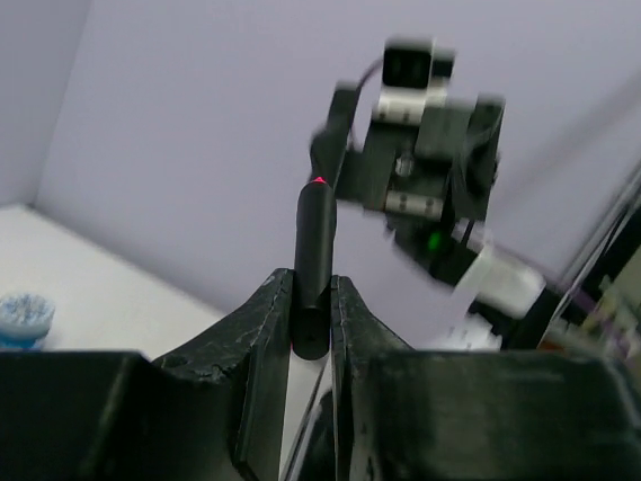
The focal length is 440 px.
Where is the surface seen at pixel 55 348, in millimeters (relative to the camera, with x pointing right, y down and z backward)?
(-367, 150, -617)

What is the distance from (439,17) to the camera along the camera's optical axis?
0.715 m

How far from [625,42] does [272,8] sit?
57.5 cm

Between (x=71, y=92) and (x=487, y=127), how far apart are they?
0.853 m

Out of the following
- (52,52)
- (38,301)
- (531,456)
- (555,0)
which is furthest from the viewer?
(52,52)

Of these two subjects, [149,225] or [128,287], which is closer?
[128,287]

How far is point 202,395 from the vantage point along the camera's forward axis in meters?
0.044

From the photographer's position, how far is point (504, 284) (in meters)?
0.480

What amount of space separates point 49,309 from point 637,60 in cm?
93.0

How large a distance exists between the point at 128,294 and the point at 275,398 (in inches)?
30.91

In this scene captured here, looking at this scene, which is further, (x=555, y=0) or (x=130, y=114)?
(x=130, y=114)

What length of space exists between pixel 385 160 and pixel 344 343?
0.285m

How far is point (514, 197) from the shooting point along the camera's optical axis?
755 millimetres

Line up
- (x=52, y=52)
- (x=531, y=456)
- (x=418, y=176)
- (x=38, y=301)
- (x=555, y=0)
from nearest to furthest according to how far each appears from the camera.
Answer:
(x=531, y=456), (x=418, y=176), (x=38, y=301), (x=555, y=0), (x=52, y=52)

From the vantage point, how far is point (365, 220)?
0.825 m

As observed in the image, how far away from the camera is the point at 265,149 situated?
2.712 feet

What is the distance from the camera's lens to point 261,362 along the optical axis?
8.0cm

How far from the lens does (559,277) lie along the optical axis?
76.6cm

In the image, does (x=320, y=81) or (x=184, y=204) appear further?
(x=184, y=204)

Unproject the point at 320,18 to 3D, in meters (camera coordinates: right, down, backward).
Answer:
(0.000, -0.381, -0.752)

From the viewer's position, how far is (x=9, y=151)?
2.695 feet

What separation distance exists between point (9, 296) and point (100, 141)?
1.378 feet

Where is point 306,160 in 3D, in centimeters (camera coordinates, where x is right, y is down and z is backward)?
(-2.5, -14.7, -81.6)
